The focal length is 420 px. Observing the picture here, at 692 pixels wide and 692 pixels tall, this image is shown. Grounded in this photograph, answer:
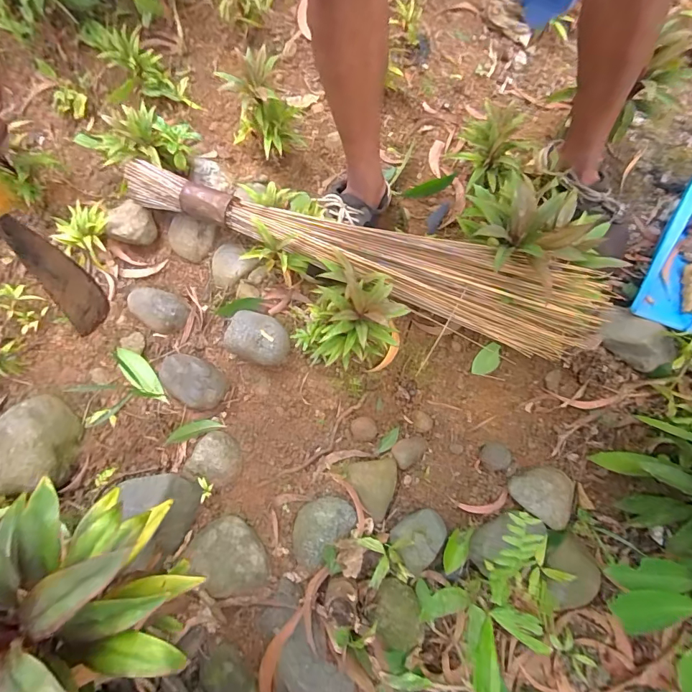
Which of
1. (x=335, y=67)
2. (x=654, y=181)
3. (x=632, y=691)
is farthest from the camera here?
(x=654, y=181)

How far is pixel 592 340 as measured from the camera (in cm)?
57.9

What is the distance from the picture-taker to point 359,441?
26.42 inches

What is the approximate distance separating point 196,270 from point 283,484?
40.0cm

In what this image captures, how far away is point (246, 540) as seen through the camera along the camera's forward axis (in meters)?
0.568

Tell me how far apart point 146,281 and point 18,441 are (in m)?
0.313

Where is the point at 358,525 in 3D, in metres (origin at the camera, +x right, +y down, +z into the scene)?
(0.018, 0.258, 0.598)

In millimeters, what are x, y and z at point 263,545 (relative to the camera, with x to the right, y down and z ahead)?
(-116, 280, 582)

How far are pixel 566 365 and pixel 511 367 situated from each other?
0.308 feet

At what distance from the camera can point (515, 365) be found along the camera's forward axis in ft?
2.325

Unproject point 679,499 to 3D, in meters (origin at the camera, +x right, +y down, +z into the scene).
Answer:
(0.483, 0.222, 0.603)

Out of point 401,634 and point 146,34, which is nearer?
point 401,634

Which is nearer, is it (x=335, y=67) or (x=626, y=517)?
(x=335, y=67)

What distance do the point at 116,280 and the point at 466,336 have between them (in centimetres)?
61.8

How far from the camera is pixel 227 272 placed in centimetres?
69.6

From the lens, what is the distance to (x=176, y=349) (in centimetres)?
70.3

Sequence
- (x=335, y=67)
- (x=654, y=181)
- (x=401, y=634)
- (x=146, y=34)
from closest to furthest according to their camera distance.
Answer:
(x=335, y=67) → (x=401, y=634) → (x=654, y=181) → (x=146, y=34)

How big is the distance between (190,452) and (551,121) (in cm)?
86.7

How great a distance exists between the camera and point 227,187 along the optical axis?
0.772 metres

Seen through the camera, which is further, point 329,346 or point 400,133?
point 400,133

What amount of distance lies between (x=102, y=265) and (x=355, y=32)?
564 mm

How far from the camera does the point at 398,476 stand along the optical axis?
2.131ft

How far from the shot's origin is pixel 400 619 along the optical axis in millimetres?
555
